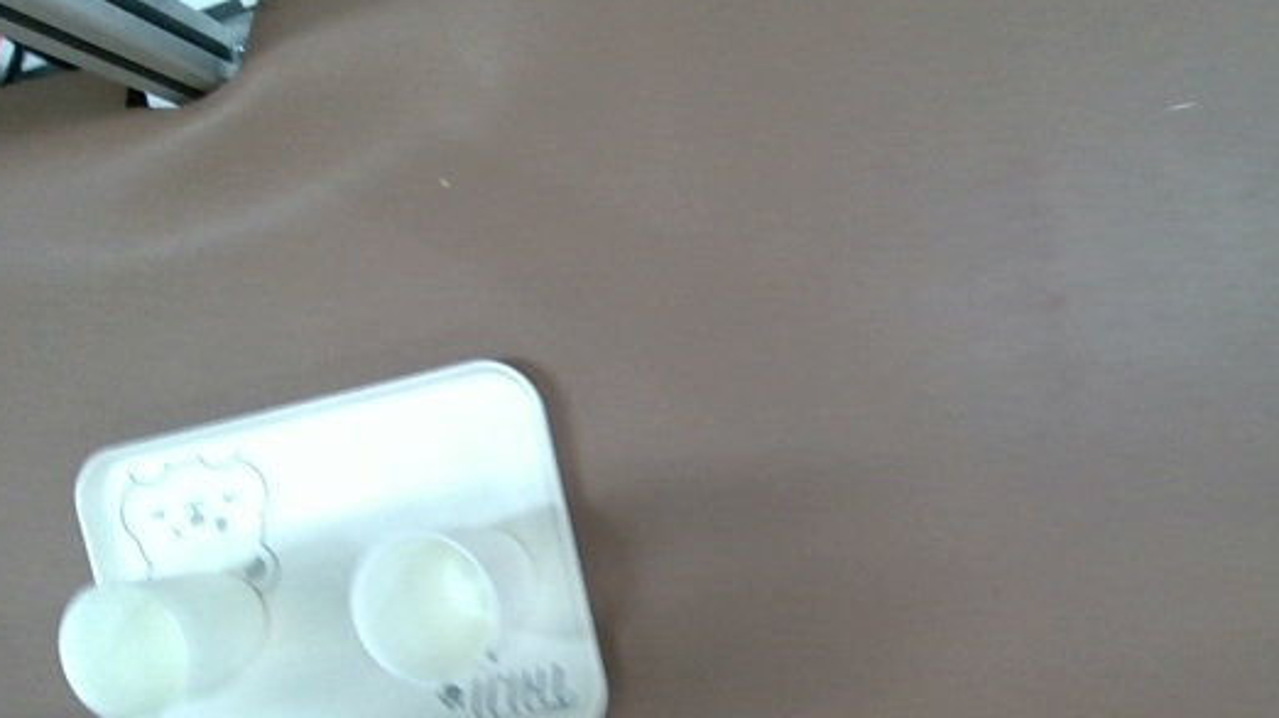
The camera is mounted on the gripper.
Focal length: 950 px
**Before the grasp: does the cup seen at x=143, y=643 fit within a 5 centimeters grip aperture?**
no

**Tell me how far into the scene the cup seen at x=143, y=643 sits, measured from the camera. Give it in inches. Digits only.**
20.0

